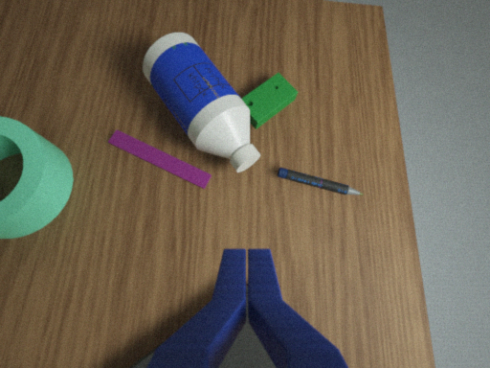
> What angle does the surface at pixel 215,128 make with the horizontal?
44 deg
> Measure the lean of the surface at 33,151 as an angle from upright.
90 deg
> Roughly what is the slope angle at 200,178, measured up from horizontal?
1 deg
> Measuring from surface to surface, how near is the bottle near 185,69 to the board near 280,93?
0.9 cm
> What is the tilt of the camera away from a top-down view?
17 deg
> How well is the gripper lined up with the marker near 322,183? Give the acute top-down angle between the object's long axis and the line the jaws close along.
14 deg
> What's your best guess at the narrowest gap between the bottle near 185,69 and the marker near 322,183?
3.1 cm
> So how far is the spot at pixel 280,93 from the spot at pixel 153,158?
16.9 cm
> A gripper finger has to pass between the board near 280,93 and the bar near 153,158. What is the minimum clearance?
8.0 cm
